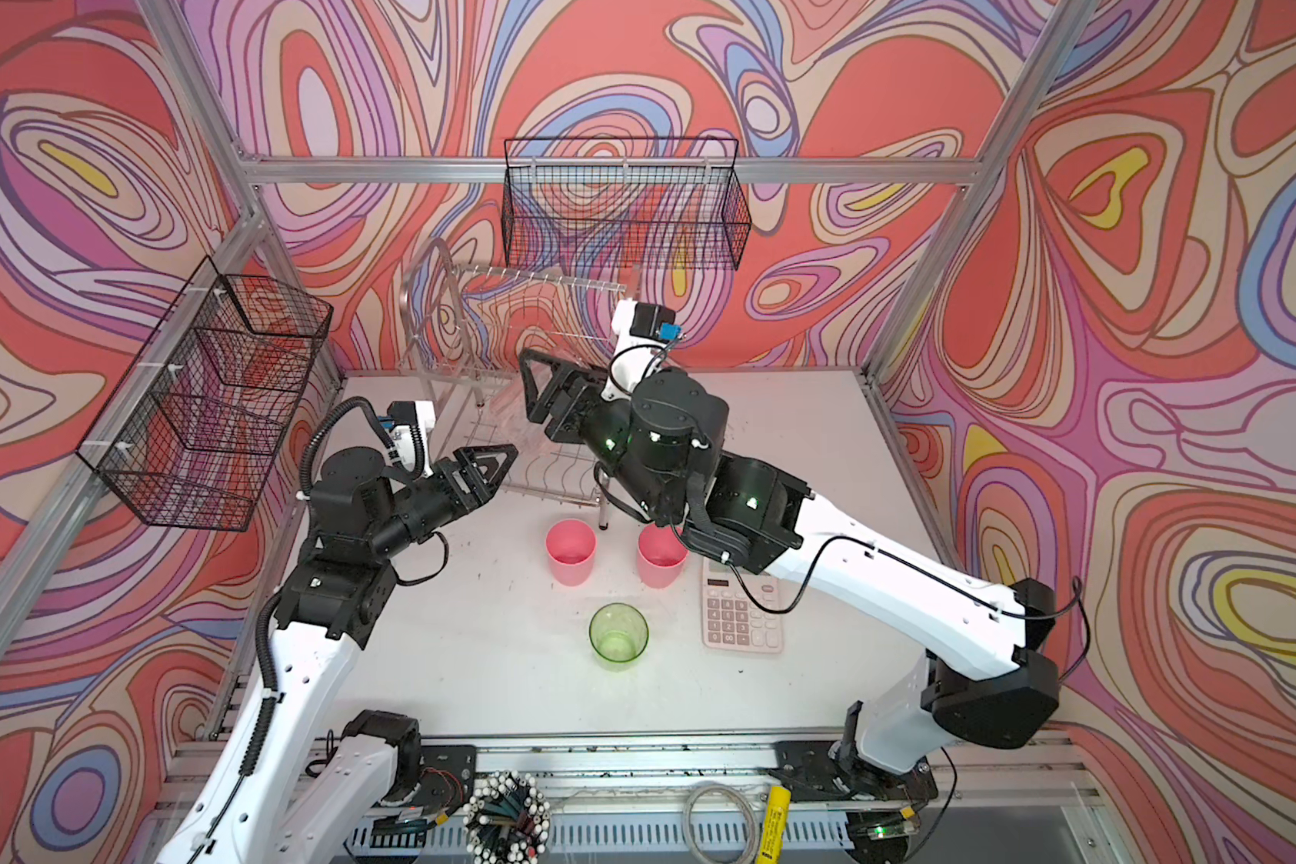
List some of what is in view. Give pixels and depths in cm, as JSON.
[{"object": "bundle of coloured cables", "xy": [508, 807], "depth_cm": 60.2}]
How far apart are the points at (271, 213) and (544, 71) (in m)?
0.529
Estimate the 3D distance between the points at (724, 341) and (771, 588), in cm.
55.2
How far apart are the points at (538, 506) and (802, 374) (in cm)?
69.7
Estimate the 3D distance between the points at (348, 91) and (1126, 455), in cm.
117.2
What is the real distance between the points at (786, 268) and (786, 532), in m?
0.803
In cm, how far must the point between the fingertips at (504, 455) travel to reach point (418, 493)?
12.7
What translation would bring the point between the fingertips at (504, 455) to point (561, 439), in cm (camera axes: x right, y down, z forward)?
7.5, -2.4, -17.8
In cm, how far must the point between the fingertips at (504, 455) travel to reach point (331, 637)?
28.3
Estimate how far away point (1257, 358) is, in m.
0.559
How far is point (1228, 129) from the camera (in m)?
0.587
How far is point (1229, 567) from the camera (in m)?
0.585
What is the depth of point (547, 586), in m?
0.920
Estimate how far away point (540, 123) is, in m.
0.898
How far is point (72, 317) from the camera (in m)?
0.624
